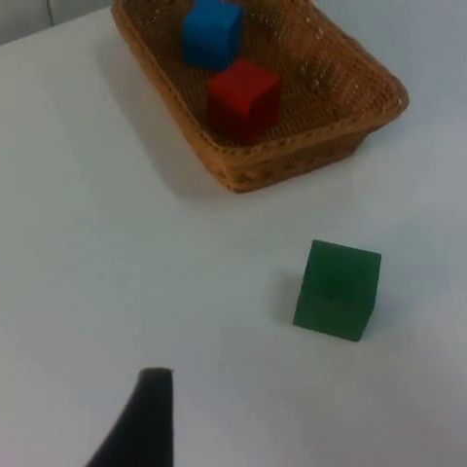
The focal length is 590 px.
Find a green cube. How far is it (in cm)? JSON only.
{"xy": [341, 282], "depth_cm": 42.1}
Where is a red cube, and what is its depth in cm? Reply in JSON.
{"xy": [245, 92], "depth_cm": 53.8}
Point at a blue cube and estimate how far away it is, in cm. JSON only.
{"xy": [212, 26], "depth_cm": 61.0}
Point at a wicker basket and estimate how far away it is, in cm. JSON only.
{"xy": [341, 94], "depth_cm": 58.6}
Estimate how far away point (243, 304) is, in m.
0.471
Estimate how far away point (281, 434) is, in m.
0.403
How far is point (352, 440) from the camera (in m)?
0.399
